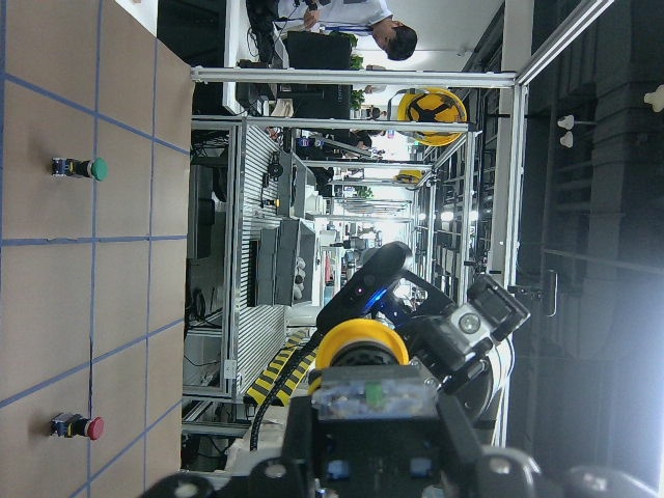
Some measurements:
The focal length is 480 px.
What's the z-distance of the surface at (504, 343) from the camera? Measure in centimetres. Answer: Its depth is about 40.8 cm.
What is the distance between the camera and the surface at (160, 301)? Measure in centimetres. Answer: Approximately 124.1 cm.
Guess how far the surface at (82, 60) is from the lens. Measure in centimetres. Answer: It's 86.4 cm away.
